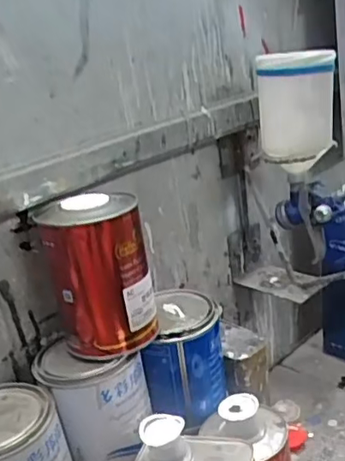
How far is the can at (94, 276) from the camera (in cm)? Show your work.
Opposite edges: (78, 194), (124, 355)
Real size: about 16.9 cm
Size in pixels = sqrt((124 - 78)^2 + (355 - 194)^2) = 167 px
Focal length: about 580 px
Distance from the camera = focal length * real size / size in pixels = 580 * 16.9 / 167 = 58.7 cm
